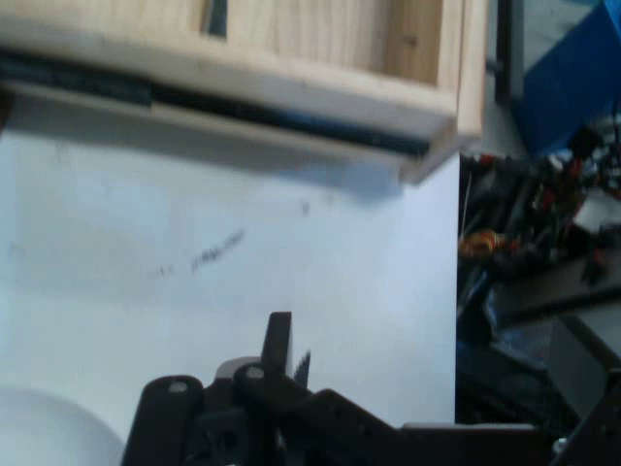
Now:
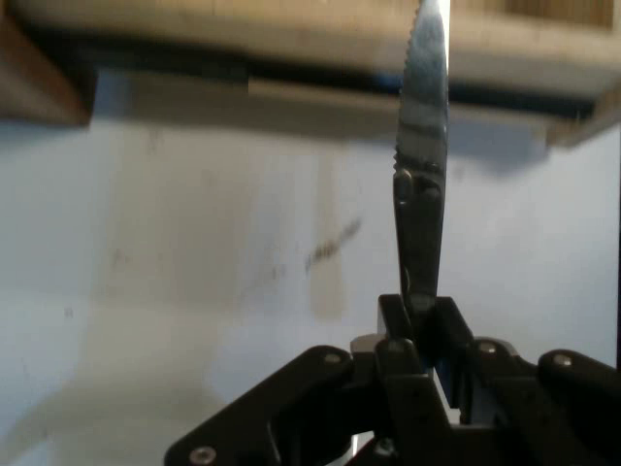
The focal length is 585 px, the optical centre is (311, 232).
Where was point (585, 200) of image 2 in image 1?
[429, 228]
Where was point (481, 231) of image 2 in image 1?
[347, 249]
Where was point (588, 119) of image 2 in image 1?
[425, 158]
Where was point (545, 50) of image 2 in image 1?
[387, 97]
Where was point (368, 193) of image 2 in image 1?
[253, 212]
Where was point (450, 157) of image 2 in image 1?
[321, 186]
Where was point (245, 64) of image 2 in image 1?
[152, 87]
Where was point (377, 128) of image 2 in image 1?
[264, 158]
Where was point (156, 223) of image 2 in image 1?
[57, 226]
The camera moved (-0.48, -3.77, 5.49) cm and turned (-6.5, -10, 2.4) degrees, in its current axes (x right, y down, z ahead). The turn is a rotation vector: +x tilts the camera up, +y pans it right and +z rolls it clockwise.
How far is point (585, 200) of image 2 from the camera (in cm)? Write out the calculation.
Match in image 1: (429, 228)
Lens distortion: small
Without the rotation = (429, 228) rotated by (6.5, 10, -2.4) degrees = (540, 152)
Shift in y = 152 - 200 = -48 px
Pixels from centre = 152 - 232 = -80 px
Depth = (focal length * move down - pixels from centre * move ahead) / shift = (585 * (-3.77) - (-80) * 5.49) / (-48) = (-2205.45 - (-439.2)) / (-48) = -1766.25 / (-48) = 36.8 cm
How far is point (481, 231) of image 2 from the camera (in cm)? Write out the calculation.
Match in image 1: (347, 249)
Lens distortion: small
Without the rotation = (347, 249) rotated by (6.5, 10, -2.4) degrees = (451, 178)
Shift in y = 178 - 231 = -53 px
Pixels from centre = 178 - 232 = -54 px
Depth = (focal length * move down - pixels from centre * move ahead) / shift = (585 * (-3.77) - (-54) * 5.49) / (-53) = (-2205.45 - (-296.46)) / (-53) = -1908.99 / (-53) = 36.0 cm
